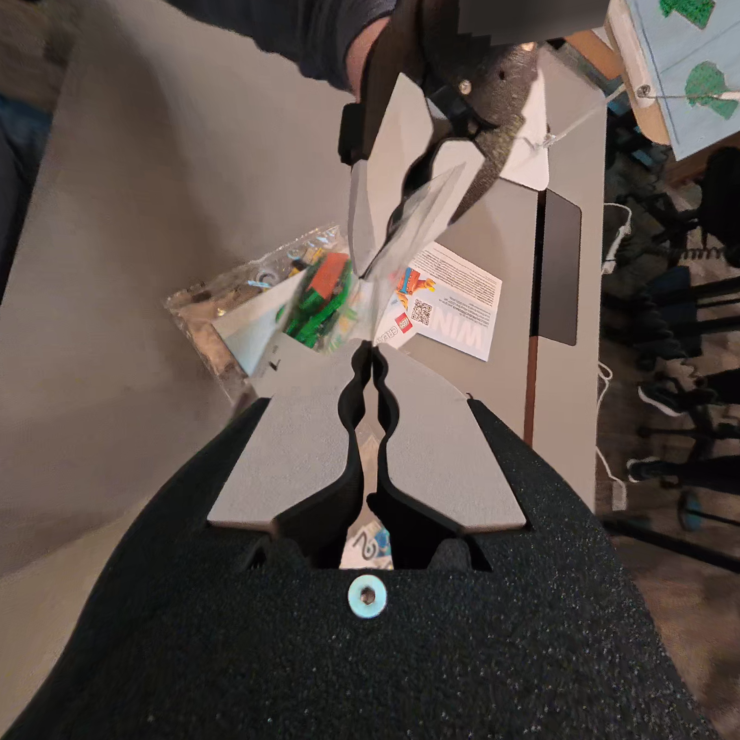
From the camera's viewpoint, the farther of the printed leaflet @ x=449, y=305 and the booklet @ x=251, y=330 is the printed leaflet.
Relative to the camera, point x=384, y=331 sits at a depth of 39.5 cm.
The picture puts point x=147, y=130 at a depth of 30.0 cm.
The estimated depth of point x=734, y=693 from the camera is 218.7 cm.
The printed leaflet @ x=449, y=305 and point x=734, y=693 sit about 368.5 cm from each other.
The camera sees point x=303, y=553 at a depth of 7.1 cm.
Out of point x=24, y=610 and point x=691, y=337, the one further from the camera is point x=691, y=337.
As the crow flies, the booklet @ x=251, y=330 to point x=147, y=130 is 20.2 cm.
